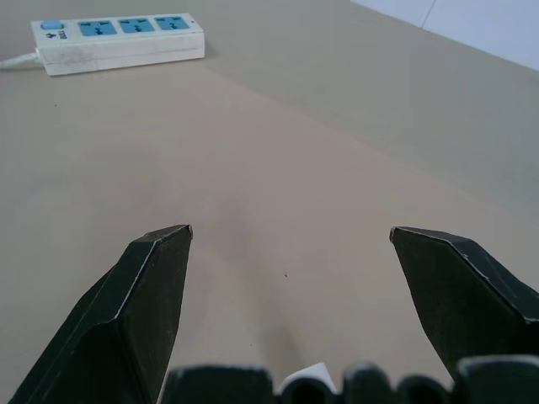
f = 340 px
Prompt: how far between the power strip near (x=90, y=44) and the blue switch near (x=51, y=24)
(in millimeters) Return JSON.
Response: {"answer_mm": 46}

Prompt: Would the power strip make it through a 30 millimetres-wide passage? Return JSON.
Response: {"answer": false}

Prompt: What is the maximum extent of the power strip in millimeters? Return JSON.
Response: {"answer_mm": 171}

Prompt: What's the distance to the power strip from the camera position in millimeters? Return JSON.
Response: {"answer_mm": 339}

